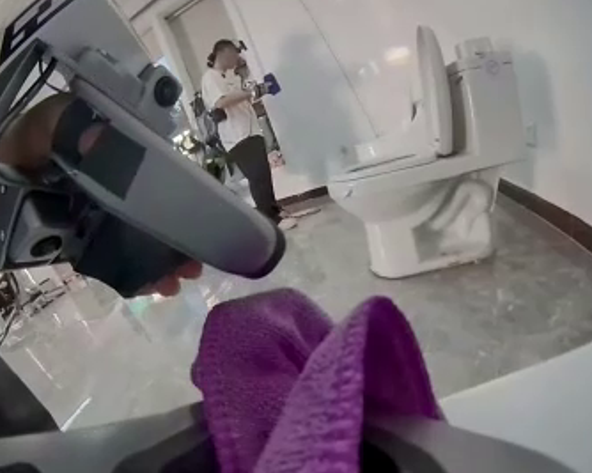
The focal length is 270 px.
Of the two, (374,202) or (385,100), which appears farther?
(385,100)

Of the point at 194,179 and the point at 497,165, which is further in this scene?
the point at 497,165

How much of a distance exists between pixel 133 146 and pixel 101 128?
0.65 inches

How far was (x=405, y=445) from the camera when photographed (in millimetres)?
58

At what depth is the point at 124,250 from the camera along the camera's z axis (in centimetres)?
12.2

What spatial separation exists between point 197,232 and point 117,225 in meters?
0.067

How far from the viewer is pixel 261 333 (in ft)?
0.305

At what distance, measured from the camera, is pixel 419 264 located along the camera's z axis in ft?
3.162

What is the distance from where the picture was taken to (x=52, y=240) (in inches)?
4.24

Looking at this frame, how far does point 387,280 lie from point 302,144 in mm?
2030

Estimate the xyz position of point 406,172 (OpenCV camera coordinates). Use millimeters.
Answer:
(347, -203, 810)

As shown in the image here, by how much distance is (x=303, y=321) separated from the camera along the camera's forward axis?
10.4cm

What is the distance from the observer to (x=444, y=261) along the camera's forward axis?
3.117 ft

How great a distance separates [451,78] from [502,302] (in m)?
0.705

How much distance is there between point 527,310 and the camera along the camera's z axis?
61.8 centimetres

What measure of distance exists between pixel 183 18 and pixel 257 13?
0.985m

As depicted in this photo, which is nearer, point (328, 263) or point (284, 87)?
point (328, 263)

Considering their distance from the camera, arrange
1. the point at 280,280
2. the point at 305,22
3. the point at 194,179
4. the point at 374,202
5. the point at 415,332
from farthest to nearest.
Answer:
the point at 305,22 → the point at 280,280 → the point at 374,202 → the point at 415,332 → the point at 194,179

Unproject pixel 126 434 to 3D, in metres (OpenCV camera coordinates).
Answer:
(-0.047, 0.054, 0.055)

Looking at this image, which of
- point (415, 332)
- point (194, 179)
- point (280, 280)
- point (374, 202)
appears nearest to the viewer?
point (194, 179)

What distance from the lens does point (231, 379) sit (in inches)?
3.05

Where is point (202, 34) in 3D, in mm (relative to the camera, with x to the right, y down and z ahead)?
(-1016, -2306, 2582)

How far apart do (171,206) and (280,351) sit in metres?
0.064
